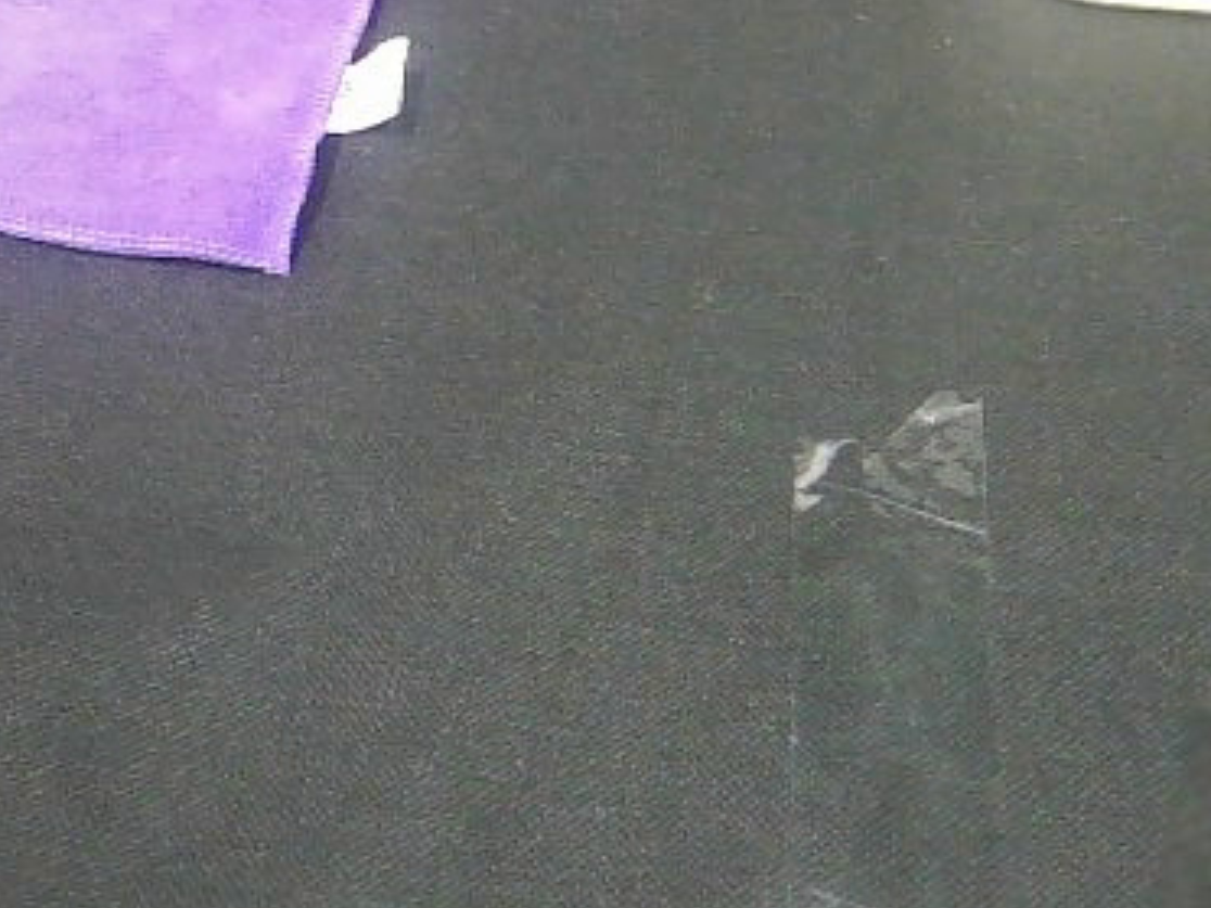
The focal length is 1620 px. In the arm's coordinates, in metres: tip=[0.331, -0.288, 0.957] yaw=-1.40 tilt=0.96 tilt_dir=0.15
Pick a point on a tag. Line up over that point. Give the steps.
Tag: pixel (379, 82)
Spot straight below the gripper: below the image
Error right in the image ≈ -0.031 m
Error up in the image ≈ 0.303 m
Image right, in the arm's axes = (cos(yaw), sin(yaw)) = (cos(-1.40), sin(-1.40)) = (0.170, -0.985)
Image up, in the arm's axes = (-sin(yaw), cos(yaw)) = (0.985, 0.170)
Move = error right × image right + error up × image up = -0.031 × (0.170, -0.985) + 0.303 × (0.985, 0.170) = (0.293, 0.082) m
Goal = tip + move = (0.331, -0.288) + (0.293, 0.082) = (0.624, -0.206) m
Distance to move = √(0.293² + 0.082²) = 0.304 m
Lined up already (within 0.02 m)? 0.304 ≥ 0.02, so no
